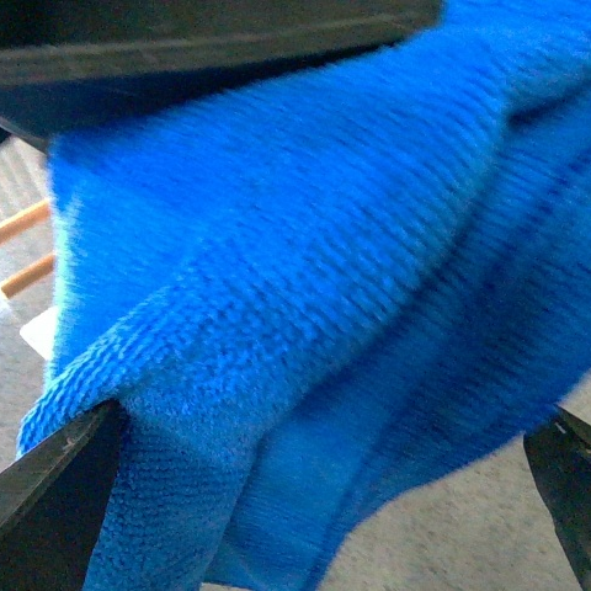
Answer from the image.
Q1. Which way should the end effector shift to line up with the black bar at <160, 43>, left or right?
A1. Left, I think.

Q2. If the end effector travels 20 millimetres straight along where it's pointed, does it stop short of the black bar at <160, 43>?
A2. No

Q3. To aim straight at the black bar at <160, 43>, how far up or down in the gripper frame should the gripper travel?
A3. Just 67 millimetres up.

